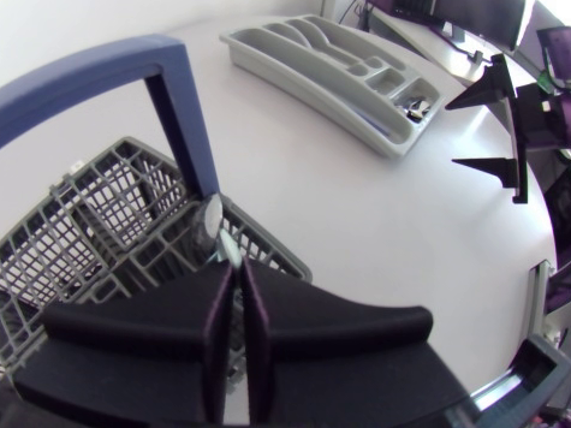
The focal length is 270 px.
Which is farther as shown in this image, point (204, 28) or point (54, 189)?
point (204, 28)

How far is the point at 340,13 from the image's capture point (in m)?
1.012

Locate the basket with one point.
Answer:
(105, 204)

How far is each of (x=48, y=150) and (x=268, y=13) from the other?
872 mm

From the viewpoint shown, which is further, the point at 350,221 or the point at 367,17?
the point at 367,17

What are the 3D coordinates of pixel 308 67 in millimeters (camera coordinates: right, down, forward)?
(47, -245, 416)

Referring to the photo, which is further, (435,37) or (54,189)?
(435,37)

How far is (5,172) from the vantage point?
0.241 meters

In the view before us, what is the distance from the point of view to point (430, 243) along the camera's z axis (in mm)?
292

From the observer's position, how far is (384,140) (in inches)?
12.57

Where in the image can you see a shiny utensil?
(213, 225)

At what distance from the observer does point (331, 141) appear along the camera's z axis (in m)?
0.354

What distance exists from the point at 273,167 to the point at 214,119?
0.377ft

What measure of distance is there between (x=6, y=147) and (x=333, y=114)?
1.774 ft

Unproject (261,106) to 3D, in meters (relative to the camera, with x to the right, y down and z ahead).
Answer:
(-0.032, -0.157, 0.375)

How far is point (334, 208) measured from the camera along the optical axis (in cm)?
29.6

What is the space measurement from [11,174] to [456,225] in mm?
632

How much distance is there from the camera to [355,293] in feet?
0.811

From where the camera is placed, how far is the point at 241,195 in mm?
286
